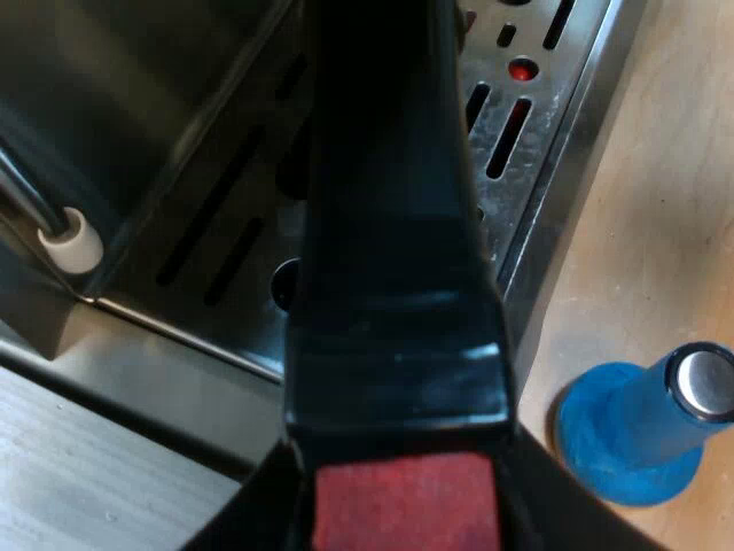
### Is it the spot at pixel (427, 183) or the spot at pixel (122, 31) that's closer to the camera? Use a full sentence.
Of the spot at pixel (427, 183) and the spot at pixel (122, 31), nearest the camera position is the spot at pixel (427, 183).

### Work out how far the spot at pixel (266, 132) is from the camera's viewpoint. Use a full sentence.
Measured from the camera, the spot at pixel (266, 132) is 23.7 cm away.

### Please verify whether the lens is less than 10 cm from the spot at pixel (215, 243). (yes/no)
No.

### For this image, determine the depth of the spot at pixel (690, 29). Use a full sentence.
The image puts the spot at pixel (690, 29) at a depth of 34.1 cm.

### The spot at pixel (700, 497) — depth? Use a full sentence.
From where the picture was taken, the spot at pixel (700, 497) is about 24.8 cm away.

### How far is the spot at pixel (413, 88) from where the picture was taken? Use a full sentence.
The spot at pixel (413, 88) sits 9.5 cm from the camera.

